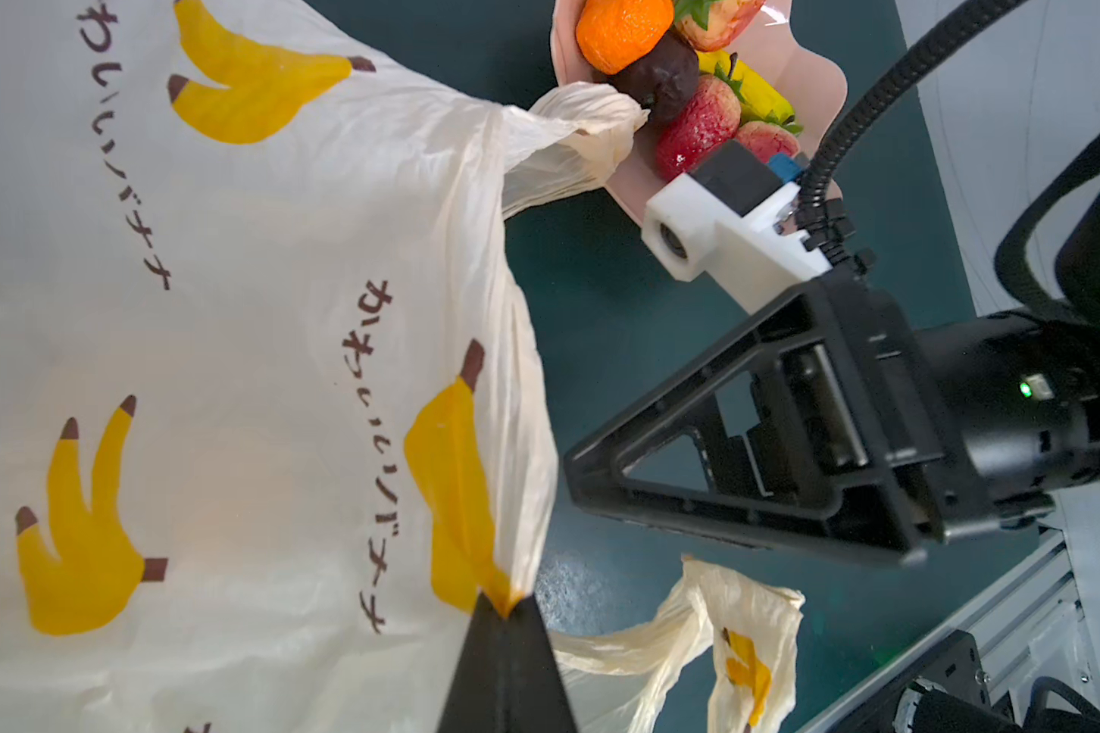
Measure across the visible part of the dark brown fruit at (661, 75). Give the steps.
Actual size ≈ 4.2 cm
Edges: (642, 56), (688, 103)
Apparent size = √((688 - 642)² + (103 - 56)²) = 66 px
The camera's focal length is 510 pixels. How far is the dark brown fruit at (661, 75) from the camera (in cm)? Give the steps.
Distance from the camera = focal length · actual size / apparent size = 510 · 4.2 / 66 = 32.5 cm
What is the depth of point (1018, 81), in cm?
52.3
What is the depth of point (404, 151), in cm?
11.3
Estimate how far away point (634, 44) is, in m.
0.320
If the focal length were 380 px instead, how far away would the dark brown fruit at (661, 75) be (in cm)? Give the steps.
Distance from the camera = focal length · actual size / apparent size = 380 · 4.2 / 66 = 24.2 cm
